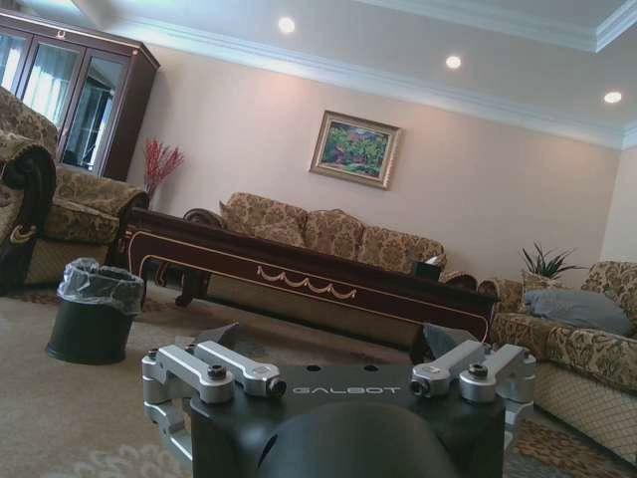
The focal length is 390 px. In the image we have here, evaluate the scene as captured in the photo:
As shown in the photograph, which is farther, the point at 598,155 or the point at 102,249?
the point at 598,155

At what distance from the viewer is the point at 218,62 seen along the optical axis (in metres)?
3.937

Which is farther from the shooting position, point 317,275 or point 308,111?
point 308,111

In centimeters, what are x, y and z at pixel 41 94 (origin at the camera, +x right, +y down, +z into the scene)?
(-254.0, -138.2, 359.0)

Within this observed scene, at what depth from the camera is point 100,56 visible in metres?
3.531

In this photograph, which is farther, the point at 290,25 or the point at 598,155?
the point at 598,155

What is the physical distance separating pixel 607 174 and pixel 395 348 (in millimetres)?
2896

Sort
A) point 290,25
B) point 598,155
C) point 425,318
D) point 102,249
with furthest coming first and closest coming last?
point 598,155 → point 290,25 → point 102,249 → point 425,318

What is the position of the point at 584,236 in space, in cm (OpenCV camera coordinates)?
(263.7, -5.3, 373.6)

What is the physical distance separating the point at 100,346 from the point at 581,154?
4.401 m

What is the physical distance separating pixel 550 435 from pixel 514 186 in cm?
277.2

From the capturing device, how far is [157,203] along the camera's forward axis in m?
3.760

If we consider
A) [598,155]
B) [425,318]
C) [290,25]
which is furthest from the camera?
[598,155]

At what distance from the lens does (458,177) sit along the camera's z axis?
149.75 inches

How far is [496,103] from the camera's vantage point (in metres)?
3.825

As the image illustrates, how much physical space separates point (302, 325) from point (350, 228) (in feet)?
3.527

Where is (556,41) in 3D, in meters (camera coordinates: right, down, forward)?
(1.824, -1.504, 2.877)

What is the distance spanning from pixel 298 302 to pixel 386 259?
3.374ft

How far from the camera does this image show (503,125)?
384.0 cm

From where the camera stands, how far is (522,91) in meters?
3.598

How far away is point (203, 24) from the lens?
3.780 m

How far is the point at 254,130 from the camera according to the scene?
3.878 metres

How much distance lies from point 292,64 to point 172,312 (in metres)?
2.854
